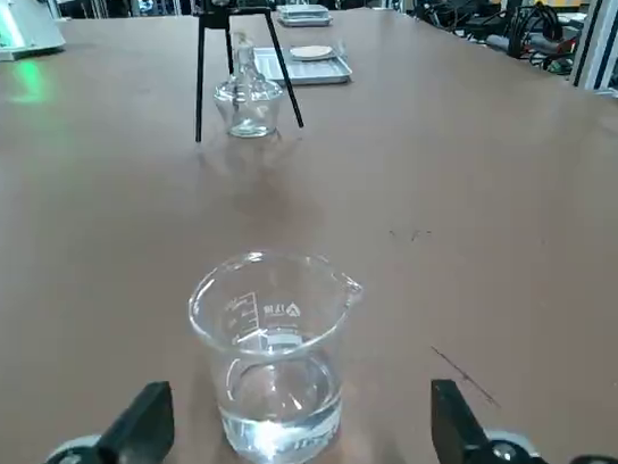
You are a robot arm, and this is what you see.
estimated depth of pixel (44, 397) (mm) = 214
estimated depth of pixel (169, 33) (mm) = 1208
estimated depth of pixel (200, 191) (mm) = 393
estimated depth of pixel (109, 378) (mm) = 223
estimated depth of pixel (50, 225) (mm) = 351
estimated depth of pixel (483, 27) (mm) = 1112
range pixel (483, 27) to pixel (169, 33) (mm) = 838
